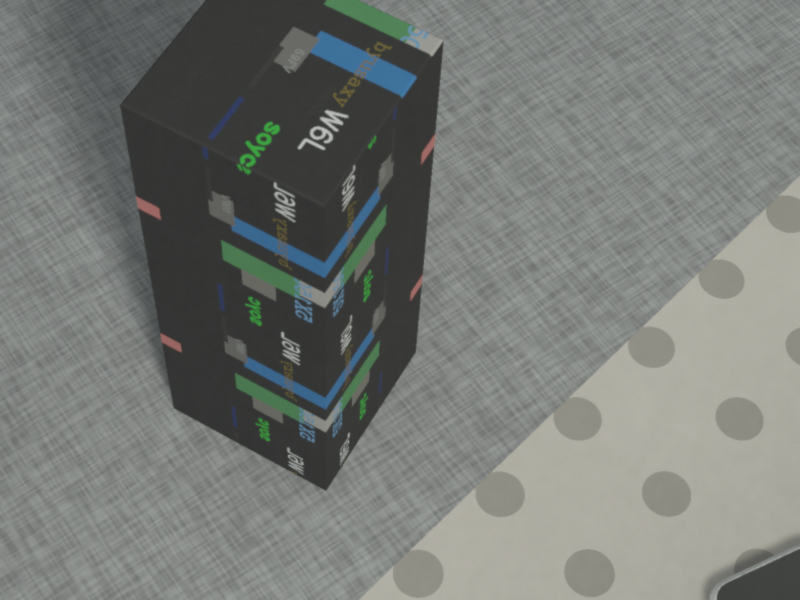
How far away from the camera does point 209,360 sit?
62.8 centimetres

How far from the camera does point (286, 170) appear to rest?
501 millimetres

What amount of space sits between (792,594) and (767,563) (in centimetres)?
1.5

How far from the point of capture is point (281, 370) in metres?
0.602

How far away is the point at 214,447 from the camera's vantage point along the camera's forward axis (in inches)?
26.72

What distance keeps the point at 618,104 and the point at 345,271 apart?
26.2 cm

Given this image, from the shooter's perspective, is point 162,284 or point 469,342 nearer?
point 162,284

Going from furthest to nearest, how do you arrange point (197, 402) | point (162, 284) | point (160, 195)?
point (197, 402)
point (162, 284)
point (160, 195)

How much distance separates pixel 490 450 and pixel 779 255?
15.6cm

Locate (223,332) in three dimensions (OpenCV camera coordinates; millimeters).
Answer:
(-62, 11, 602)

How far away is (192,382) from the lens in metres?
0.654

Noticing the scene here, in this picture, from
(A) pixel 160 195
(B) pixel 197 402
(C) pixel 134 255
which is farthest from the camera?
(C) pixel 134 255

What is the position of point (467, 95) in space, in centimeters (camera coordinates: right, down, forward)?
(3.0, -9.1, 76.9)

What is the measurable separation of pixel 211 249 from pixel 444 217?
7.81 inches

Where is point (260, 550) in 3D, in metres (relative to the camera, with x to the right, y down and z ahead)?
(-0.053, 0.096, 0.658)

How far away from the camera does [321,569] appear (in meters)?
0.655

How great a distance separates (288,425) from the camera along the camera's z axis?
63.8cm

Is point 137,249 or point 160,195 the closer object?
point 160,195

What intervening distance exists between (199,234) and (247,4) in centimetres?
7.5

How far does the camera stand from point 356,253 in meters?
0.550

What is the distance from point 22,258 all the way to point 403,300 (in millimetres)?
178

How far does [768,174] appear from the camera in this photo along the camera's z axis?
753mm
